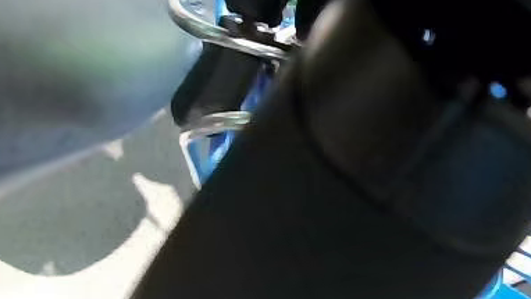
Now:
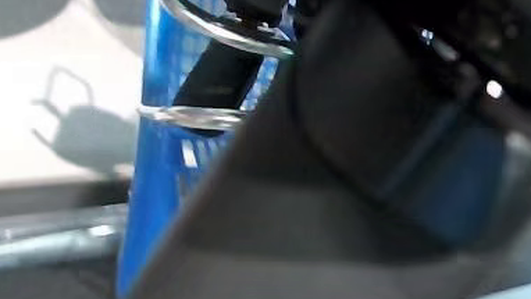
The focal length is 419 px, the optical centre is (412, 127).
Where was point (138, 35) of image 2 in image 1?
hidden
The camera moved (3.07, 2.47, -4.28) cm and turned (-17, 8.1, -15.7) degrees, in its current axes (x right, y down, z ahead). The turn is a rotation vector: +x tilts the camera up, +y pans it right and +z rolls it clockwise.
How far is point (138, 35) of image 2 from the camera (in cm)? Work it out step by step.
Same point in image 1: hidden, so can't triangulate
Estimated depth: about 52.5 cm
